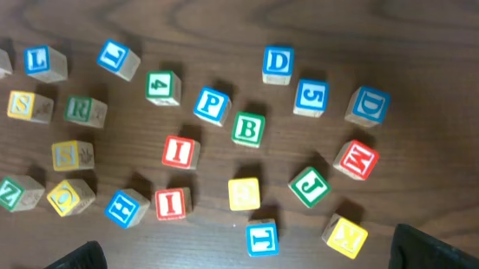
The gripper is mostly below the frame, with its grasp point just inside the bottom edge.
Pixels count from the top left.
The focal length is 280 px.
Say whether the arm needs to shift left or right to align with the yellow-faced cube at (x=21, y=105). left
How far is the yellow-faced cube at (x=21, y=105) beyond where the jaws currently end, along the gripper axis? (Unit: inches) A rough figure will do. 9
